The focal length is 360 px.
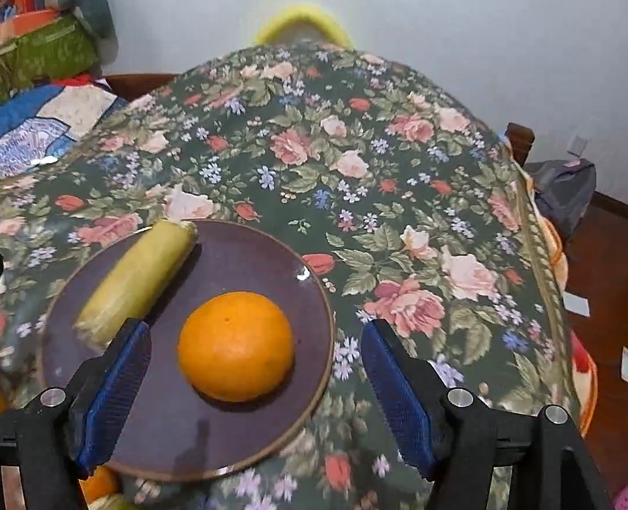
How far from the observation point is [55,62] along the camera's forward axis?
1.046 m

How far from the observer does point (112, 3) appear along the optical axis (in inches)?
43.85

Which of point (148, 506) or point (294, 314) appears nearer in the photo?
point (148, 506)

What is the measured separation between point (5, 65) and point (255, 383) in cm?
164.9

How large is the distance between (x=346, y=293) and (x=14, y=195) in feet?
1.116

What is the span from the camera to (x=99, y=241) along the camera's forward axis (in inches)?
10.11

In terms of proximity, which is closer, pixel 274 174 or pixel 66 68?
pixel 274 174

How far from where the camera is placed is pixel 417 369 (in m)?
0.090

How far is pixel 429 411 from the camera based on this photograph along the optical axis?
74mm

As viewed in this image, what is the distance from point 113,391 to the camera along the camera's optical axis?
75mm

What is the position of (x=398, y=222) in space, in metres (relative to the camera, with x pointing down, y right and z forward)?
(-0.028, 0.077, 0.321)

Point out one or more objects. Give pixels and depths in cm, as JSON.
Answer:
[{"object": "orange", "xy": [236, 346], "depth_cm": 17.2}, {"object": "dark purple plate", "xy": [172, 433], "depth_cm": 17.2}, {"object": "floral-cloth table", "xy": [381, 153], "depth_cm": 39.8}, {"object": "yellow corn cob", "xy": [137, 279], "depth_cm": 20.8}]

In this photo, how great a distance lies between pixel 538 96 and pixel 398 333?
141.3cm

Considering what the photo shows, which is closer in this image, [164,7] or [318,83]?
[318,83]

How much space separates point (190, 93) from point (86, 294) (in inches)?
15.70

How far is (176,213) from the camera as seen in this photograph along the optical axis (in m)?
0.305

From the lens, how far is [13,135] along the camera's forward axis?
24.92 inches

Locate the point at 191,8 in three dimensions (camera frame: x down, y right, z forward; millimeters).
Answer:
(-988, -449, 1134)
